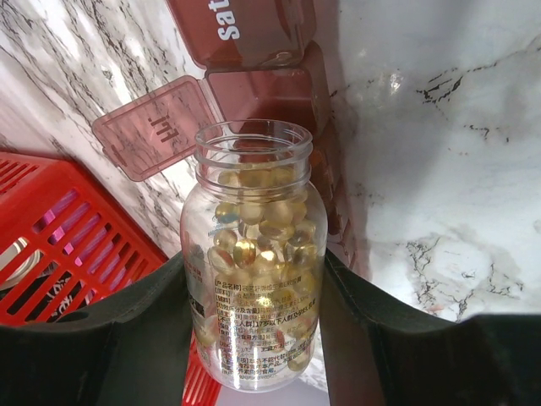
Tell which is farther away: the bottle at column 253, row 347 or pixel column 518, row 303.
Pixel column 518, row 303
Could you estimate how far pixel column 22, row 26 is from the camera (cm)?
16.3 centimetres
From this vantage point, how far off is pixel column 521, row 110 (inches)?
3.8 inches
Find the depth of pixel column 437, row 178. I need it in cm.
13.0 centimetres
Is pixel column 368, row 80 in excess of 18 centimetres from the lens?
No
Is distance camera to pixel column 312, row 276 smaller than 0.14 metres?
Yes
